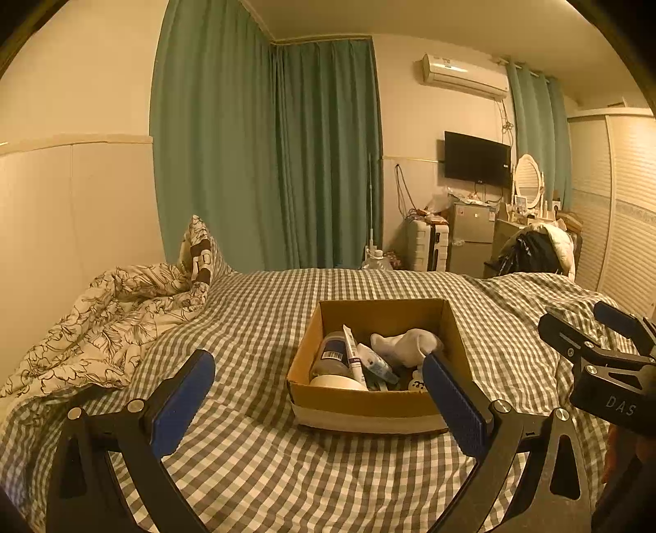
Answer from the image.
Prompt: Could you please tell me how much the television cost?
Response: I'm sorry, but the photo can't tell me the television's price.

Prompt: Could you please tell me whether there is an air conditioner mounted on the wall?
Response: Yes, there is an air conditioner mounted high on the wall.

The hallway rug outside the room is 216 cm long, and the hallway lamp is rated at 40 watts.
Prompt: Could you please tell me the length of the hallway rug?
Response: It is 216 cm.

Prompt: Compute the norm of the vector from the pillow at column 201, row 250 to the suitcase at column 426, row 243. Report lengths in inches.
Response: roughly 64.5 inches

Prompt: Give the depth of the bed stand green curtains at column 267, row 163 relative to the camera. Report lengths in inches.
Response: roughly 72.4 inches

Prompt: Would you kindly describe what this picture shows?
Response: It shows a bedroom where an open box of assorted items sits on a checked bed cover between black and blue gripper jaws, with green curtains, a television and other furnishings behind.

